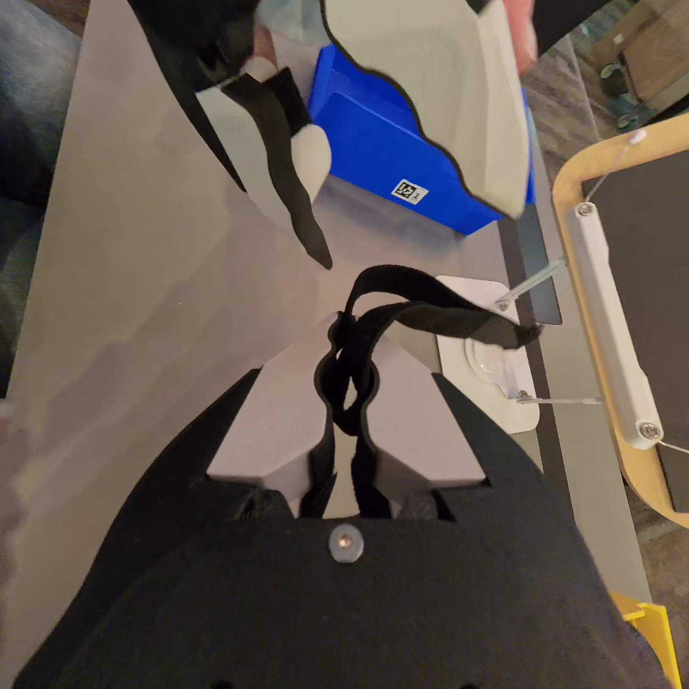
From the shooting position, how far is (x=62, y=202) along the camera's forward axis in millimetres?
255

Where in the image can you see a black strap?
[417,317]

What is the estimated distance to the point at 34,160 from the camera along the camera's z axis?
304mm

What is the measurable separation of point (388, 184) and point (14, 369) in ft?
1.377

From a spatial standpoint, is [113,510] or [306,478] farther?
[113,510]

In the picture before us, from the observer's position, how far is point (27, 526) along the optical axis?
20.3 cm

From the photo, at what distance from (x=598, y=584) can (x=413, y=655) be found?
1.37 inches

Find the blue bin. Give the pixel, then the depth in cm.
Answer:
(373,149), 33.4 cm

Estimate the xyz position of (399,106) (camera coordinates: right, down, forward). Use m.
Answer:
(0.089, -0.384, 0.466)

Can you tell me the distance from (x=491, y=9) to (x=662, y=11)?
14.769ft

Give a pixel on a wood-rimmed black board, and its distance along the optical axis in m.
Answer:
(633,298), 0.243 m

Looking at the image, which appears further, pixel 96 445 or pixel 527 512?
pixel 96 445

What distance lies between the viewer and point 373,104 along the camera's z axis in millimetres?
446

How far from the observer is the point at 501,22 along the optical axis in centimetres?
6.9

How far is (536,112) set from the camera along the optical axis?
7.061 feet

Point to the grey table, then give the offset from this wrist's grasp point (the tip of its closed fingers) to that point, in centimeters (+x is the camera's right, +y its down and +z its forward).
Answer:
[149,298], offset (-18.0, -2.8, 11.3)

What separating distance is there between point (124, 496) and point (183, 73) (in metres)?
0.275

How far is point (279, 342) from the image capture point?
0.997 ft

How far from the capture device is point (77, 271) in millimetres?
249

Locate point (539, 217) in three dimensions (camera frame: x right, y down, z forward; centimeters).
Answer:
(37.9, -24.7, 56.1)

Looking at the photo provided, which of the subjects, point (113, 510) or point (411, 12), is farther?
point (113, 510)
